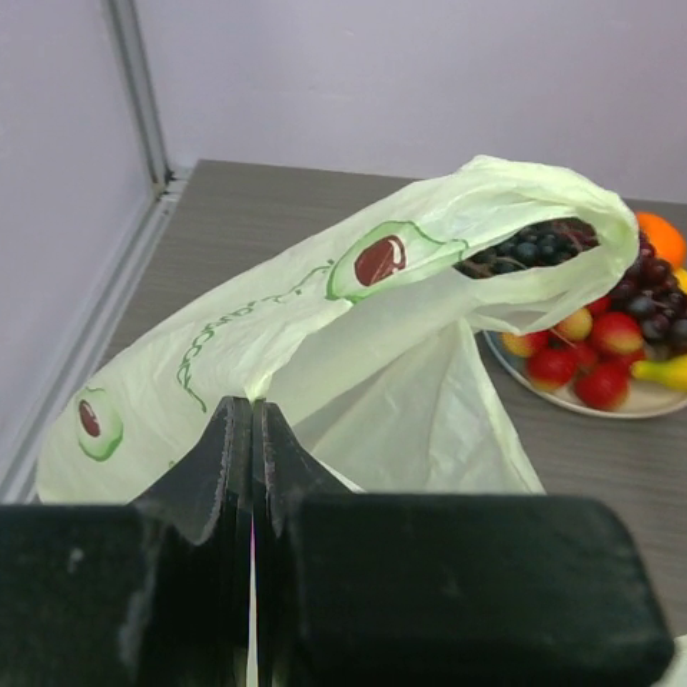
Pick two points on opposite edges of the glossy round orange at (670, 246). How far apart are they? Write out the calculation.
Actual size ≈ 5.7 cm
Edge pixels: (649, 213), (682, 265)
Size in pixels = √((682 − 649)² + (265 − 213)²) = 62 px
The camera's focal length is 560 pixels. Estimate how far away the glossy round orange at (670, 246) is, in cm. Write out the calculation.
Distance = focal length × actual size / size in pixels = 560 × 5.7 / 62 = 51.5 cm
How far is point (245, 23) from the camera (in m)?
0.602
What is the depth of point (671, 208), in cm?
64.3
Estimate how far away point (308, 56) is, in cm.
61.4
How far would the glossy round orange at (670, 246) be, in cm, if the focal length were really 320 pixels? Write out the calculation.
Distance = focal length × actual size / size in pixels = 320 × 5.7 / 62 = 29.4 cm
